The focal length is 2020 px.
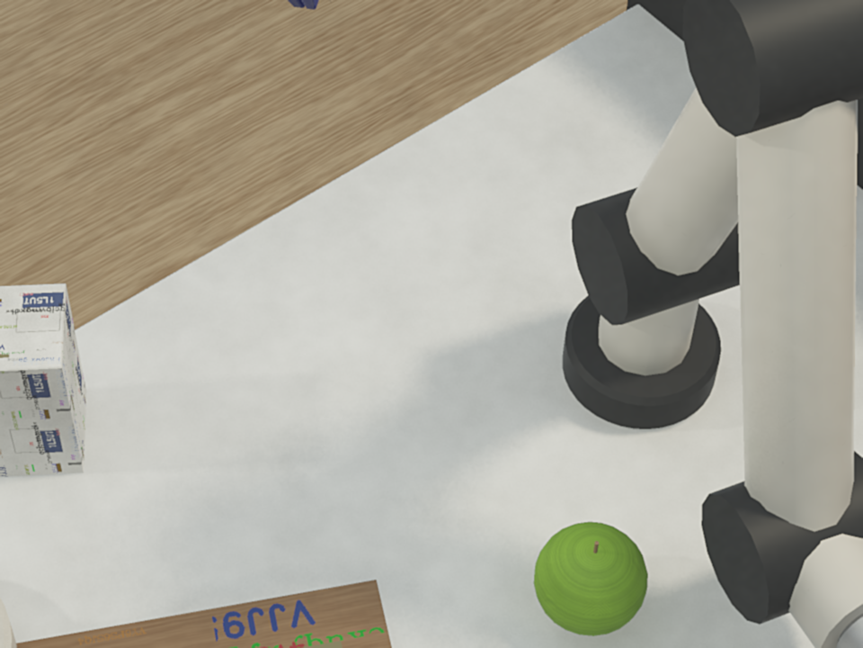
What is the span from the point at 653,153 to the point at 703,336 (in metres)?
0.197

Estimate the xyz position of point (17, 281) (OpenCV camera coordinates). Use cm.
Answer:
(-53.0, -5.5, 259.3)

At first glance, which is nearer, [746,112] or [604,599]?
[746,112]

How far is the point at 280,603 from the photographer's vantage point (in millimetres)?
1252

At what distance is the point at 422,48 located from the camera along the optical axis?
112.65 inches

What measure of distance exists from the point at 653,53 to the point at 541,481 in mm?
401

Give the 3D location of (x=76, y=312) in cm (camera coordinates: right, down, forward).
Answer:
(-44.9, -1.4, 256.4)

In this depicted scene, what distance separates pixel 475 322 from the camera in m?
1.390

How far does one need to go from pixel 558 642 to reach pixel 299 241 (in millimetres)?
358

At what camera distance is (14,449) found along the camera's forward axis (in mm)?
1281

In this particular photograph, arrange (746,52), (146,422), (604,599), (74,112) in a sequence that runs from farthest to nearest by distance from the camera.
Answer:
(74,112) → (146,422) → (604,599) → (746,52)

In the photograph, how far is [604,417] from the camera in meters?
1.336

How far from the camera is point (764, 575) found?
1126mm

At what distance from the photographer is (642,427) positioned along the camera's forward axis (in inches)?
52.51

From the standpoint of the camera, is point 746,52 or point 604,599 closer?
point 746,52

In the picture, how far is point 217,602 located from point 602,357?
298 millimetres

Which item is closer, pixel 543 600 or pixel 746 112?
pixel 746 112

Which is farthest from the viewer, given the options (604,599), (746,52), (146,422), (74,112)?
(74,112)

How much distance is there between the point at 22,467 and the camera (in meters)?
1.298

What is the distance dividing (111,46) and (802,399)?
6.316ft

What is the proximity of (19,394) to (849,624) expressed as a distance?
0.511 metres

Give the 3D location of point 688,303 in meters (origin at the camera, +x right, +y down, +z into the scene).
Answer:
(0.162, -0.013, 1.275)

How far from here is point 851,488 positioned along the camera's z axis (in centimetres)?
114.4
